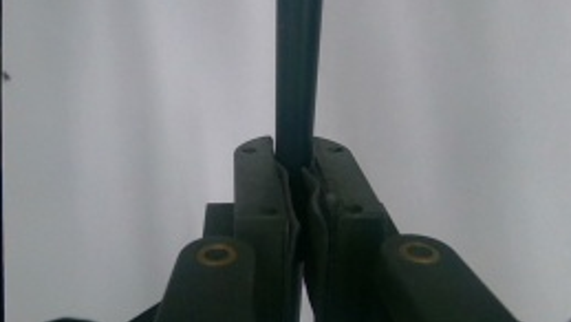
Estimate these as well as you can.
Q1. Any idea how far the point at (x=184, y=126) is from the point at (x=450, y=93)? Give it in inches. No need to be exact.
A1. 4 in.

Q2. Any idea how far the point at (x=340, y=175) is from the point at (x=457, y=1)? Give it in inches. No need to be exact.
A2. 5 in.

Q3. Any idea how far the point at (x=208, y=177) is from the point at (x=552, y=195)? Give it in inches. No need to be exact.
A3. 5 in.

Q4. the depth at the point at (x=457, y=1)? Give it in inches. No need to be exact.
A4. 7 in.

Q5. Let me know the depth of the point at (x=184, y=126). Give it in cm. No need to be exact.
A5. 16 cm.

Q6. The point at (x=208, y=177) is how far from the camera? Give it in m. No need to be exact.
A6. 0.16 m.

